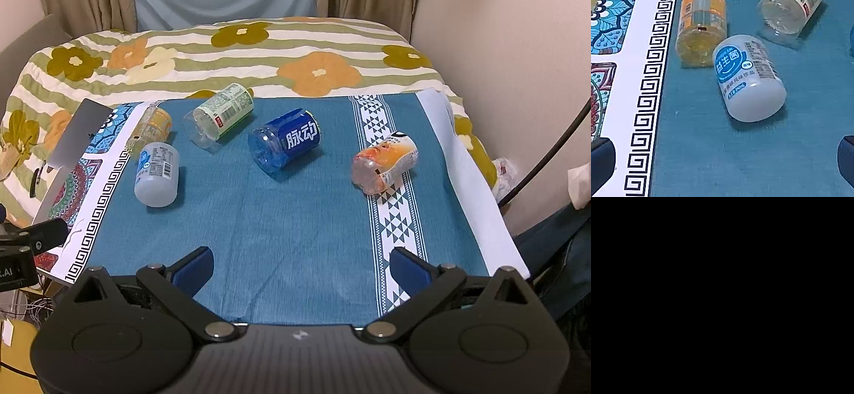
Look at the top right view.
(1) For my lab report, what is the width of the white cup located at column 750, row 78? Give it in inches. Number only.
Solution: 2.2
(2) Camera-wise, the white cup located at column 750, row 78 or the yellow cup located at column 699, row 27, which is closer?
Solution: white cup
(3) Length of the white cup located at column 750, row 78? Give it in inches. Number only.
Solution: 3.6
